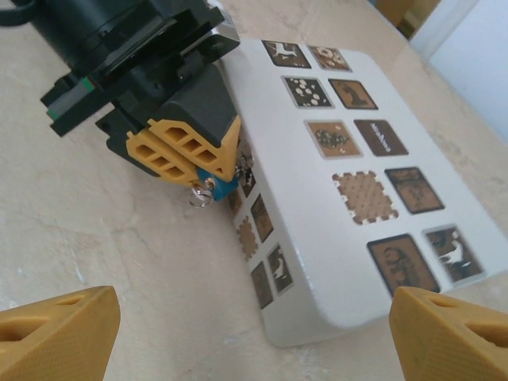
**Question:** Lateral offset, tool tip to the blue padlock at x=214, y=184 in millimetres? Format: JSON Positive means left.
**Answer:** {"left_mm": 26}

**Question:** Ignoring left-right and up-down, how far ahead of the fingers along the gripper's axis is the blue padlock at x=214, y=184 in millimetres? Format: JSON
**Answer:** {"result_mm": 109}

